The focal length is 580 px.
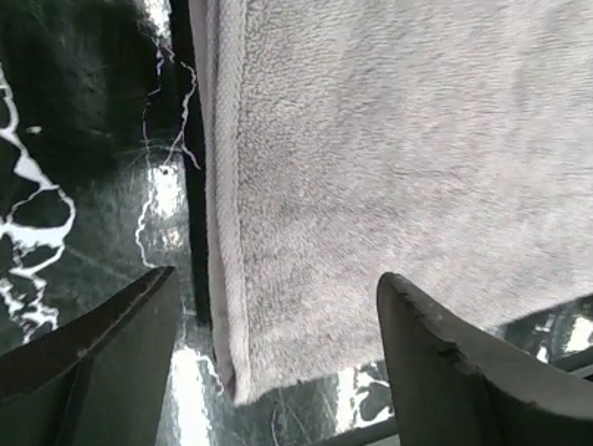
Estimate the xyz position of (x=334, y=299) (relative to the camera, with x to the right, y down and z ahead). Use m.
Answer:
(0.014, 0.027, 0.205)

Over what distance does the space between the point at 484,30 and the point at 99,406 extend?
0.16 metres

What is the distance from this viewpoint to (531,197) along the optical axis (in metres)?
0.23

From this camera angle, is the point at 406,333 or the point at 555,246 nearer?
the point at 406,333

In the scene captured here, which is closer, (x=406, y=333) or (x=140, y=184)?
(x=406, y=333)

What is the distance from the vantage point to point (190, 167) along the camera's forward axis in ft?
0.60

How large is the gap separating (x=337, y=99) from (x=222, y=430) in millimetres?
148

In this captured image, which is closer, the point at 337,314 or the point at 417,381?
the point at 417,381

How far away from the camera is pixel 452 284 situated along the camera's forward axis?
0.23 m

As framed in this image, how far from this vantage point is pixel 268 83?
6.20 inches

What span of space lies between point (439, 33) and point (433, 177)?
49 millimetres

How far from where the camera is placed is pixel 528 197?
22.6 centimetres

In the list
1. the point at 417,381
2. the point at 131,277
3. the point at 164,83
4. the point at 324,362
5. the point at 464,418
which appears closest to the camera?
the point at 464,418

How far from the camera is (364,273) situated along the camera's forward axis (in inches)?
8.10

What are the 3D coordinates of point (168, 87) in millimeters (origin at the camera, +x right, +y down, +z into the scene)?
(-38, -40, 170)

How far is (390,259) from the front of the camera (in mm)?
208

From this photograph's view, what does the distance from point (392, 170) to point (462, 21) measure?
0.05 m

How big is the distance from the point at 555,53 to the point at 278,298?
0.423ft

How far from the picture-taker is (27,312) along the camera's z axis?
182 millimetres

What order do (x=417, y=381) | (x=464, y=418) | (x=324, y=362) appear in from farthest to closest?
(x=324, y=362) → (x=417, y=381) → (x=464, y=418)

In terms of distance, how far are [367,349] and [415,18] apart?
122 millimetres

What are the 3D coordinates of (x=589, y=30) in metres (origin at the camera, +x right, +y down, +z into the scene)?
(0.103, -0.068, 0.202)

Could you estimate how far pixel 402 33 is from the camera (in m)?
0.17
